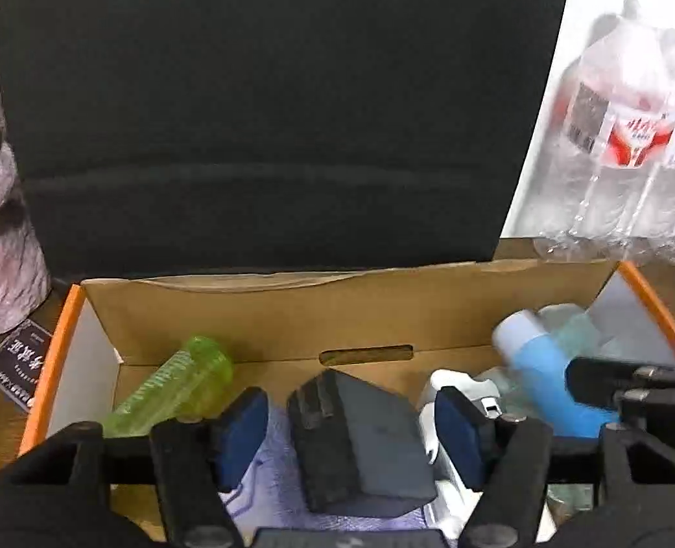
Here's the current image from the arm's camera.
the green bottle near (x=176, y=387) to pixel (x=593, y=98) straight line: 31.3 centimetres
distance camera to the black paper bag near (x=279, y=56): 18.0 centimetres
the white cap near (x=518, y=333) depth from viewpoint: 26.6 centimetres
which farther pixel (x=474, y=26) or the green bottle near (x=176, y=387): the green bottle near (x=176, y=387)
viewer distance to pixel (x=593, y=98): 28.2 centimetres
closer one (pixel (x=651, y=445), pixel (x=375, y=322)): pixel (x=651, y=445)
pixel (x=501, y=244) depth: 38.9 centimetres
